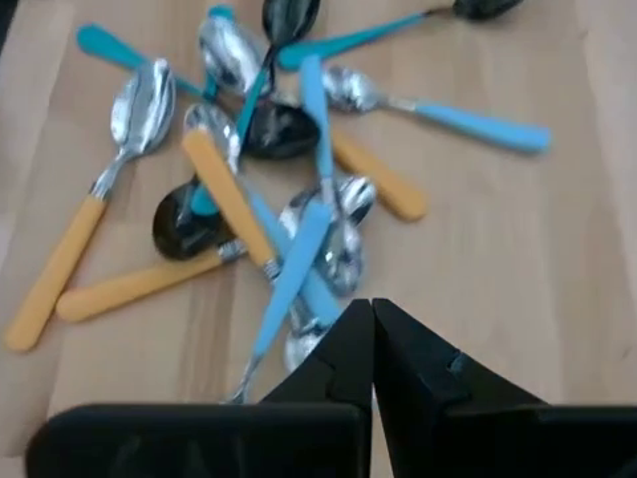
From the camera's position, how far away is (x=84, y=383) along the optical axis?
0.23 m

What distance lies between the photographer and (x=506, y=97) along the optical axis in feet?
0.95

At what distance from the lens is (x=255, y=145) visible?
26.3 centimetres

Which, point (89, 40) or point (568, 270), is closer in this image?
point (568, 270)

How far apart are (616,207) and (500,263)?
0.278ft

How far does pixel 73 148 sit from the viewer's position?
0.921 feet

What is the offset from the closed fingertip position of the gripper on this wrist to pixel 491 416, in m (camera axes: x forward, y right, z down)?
(-0.065, 0.005, 0.000)

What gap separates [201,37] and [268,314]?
19.0cm

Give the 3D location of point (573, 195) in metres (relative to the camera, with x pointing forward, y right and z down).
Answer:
(0.265, 0.160, -0.027)

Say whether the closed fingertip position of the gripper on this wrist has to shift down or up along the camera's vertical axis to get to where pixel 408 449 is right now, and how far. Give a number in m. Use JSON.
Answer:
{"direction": "down", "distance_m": 0.017}

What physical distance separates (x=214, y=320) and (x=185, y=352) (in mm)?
23

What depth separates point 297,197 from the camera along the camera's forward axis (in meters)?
0.26

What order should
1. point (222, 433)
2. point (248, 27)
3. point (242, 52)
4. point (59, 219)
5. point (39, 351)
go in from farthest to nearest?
point (248, 27) → point (242, 52) → point (59, 219) → point (39, 351) → point (222, 433)

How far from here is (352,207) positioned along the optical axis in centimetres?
24.1

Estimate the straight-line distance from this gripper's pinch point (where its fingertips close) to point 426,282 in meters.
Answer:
0.15

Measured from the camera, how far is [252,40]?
0.29m

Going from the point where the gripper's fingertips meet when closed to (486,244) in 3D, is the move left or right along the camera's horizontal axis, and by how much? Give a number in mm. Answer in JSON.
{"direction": "right", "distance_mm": 88}

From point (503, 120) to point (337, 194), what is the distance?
0.428 ft

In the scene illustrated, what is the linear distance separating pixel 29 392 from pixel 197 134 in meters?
0.17

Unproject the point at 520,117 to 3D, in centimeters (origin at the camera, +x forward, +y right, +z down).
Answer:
(28.3, 13.5, -8.1)

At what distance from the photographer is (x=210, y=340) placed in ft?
0.79

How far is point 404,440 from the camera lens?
7.6 centimetres

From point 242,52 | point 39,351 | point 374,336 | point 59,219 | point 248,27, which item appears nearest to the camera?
point 374,336

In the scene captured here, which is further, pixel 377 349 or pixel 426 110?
pixel 426 110

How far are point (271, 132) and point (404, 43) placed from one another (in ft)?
0.41

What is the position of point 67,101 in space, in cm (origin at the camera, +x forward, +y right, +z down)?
(29.2, -17.0, -9.3)

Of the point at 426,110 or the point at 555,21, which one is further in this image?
the point at 555,21
